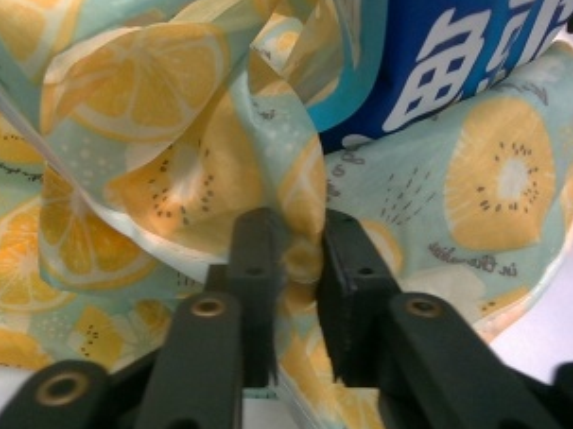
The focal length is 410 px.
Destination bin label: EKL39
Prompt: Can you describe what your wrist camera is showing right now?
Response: Two black gripper fingers reach in from the bottom of the view, over crumpled pale blue-green material printed with yellow and orange fruit. A dark blue item with large white characters is partly visible at the top right. A pale, plain surface shows at the lower right.

Prompt: What is the distance between the camera and the spot at pixel column 120, row 388 in metres? Just the number.
Response: 0.06

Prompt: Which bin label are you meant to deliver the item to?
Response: Bin EKL39

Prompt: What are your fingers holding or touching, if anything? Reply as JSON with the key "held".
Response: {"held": "fruit-printed material"}

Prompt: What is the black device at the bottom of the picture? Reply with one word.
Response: Gripper

